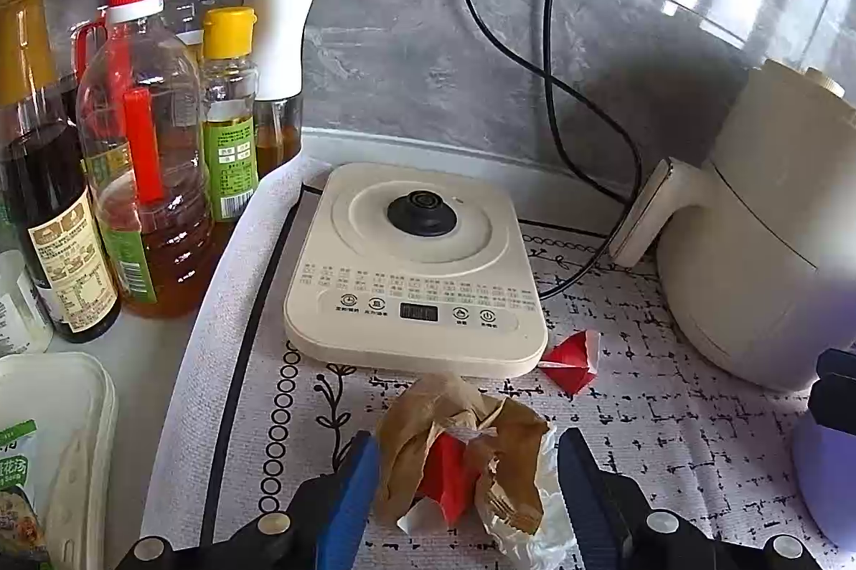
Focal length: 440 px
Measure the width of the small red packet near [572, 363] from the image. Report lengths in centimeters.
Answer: 3.6 centimeters
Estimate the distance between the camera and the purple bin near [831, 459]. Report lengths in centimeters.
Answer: 24.3 centimeters
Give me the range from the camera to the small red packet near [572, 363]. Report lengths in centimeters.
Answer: 30.4 centimeters
